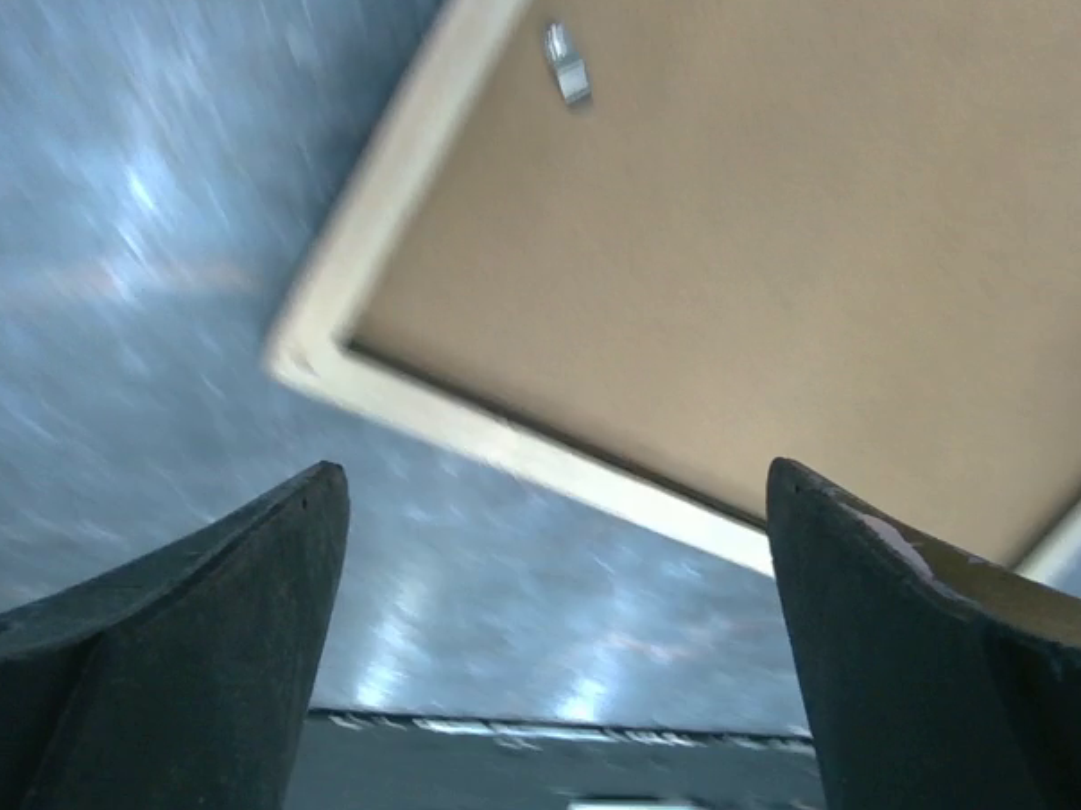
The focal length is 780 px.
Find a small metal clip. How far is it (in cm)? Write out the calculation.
Position in the image: (569, 68)
Edge pixels: (550, 24), (583, 104)
Size in pixels = √((583 - 550)² + (104 - 24)²) = 87 px
Physical size ≈ 2.2 cm
Distance from the camera = focal length × physical size / size in pixels = 780 × 2.2 / 87 = 19.7 cm
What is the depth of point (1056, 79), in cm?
24.9
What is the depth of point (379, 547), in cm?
27.1
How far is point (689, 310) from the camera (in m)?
0.257
